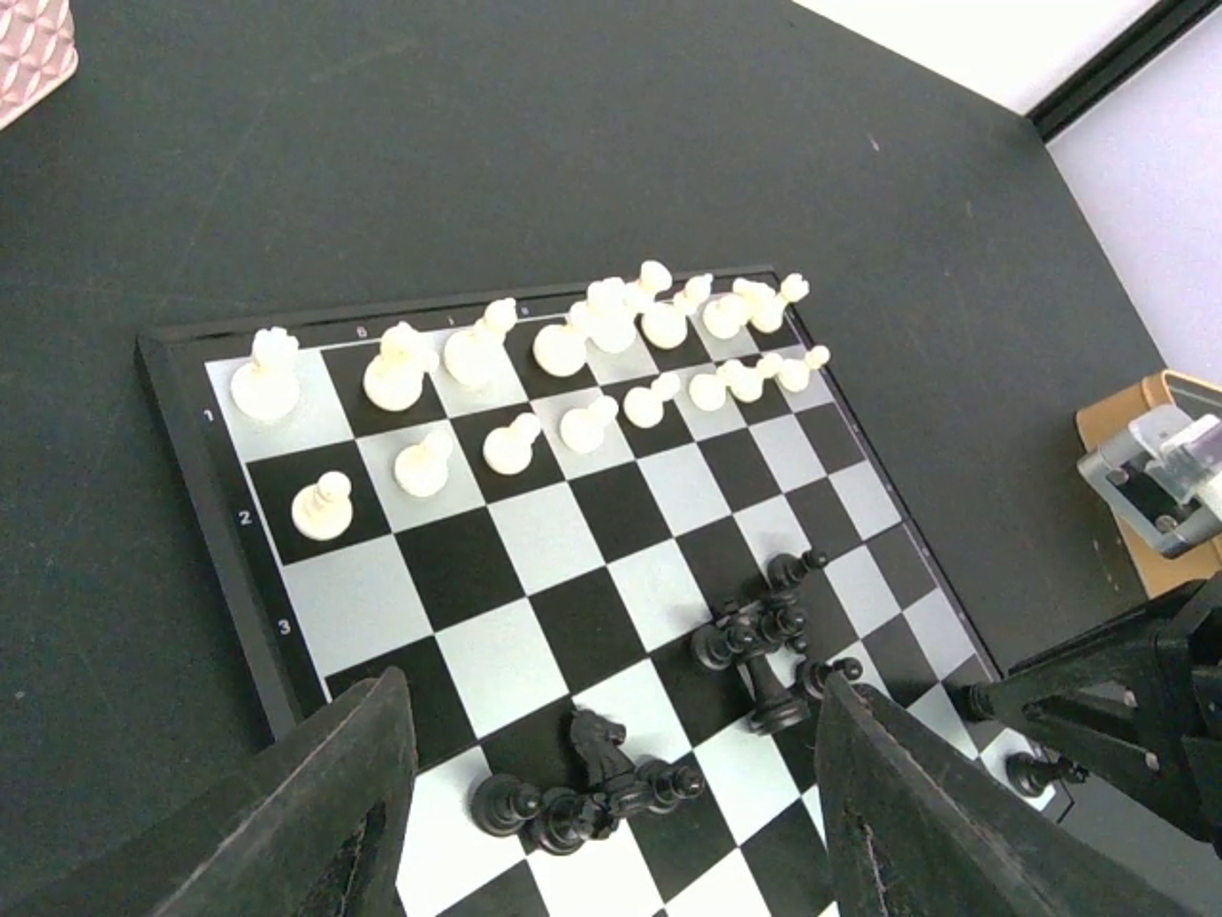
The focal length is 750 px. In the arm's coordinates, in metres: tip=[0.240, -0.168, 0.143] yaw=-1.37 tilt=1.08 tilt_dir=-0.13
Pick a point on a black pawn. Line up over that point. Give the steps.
Black pawn: pixel (506, 803)
Going straight down, the gripper lands at: (357, 814)
Gap right in the image ≈ 0.029 m
Gap up in the image ≈ 0.002 m
Image right, in the arm's axes = (cos(yaw), sin(yaw)) = (cos(-1.37), sin(-1.37)) = (0.199, -0.980)
Image up, in the arm's axes = (-sin(yaw), cos(yaw)) = (0.980, 0.199)
Move = gap right × image right + gap up × image up = 0.029 × (0.199, -0.980) + 0.002 × (0.980, 0.199) = (0.008, -0.028) m
Target = tip + move = (0.240, -0.168) + (0.008, -0.028) = (0.248, -0.196) m
Length of the move = √(0.008² + (-0.028)²) = 0.029 m
Already lined up (within 0.02 m)? 0.029 ≥ 0.02, so no
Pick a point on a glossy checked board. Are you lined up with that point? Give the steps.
Glossy checked board: pixel (541, 593)
Going straight down, the gripper lands at: (357, 814)
Gap right in the image ≈ 0.041 m
Gap up in the image ≈ 0.064 m
Image right, in the arm's axes = (cos(yaw), sin(yaw)) = (cos(-1.37), sin(-1.37)) = (0.199, -0.980)
Image up, in the arm's axes = (-sin(yaw), cos(yaw)) = (0.980, 0.199)
Move = gap right × image right + gap up × image up = 0.041 × (0.199, -0.980) + 0.064 × (0.980, 0.199) = (0.071, -0.027) m
Target = tip + move = (0.240, -0.168) + (0.071, -0.027) = (0.311, -0.195) m
Length of the move = √(0.071² + (-0.027)²) = 0.076 m
Lined up (within 0.02 m)? 0.076 ≥ 0.02, so no
